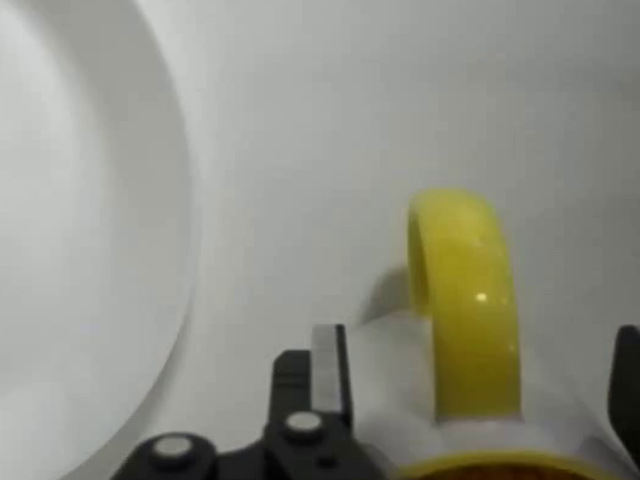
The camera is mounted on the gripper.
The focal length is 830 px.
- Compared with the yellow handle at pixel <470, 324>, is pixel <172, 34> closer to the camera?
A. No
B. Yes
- A. No
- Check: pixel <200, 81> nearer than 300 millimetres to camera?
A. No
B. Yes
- B. Yes
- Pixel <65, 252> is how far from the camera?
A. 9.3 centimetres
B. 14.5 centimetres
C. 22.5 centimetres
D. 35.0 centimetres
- C. 22.5 centimetres
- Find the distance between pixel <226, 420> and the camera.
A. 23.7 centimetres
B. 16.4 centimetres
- A. 23.7 centimetres
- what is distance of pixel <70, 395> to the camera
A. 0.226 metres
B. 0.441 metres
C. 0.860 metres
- A. 0.226 metres
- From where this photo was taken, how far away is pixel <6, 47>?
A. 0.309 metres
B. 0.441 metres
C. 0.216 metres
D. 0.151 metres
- C. 0.216 metres
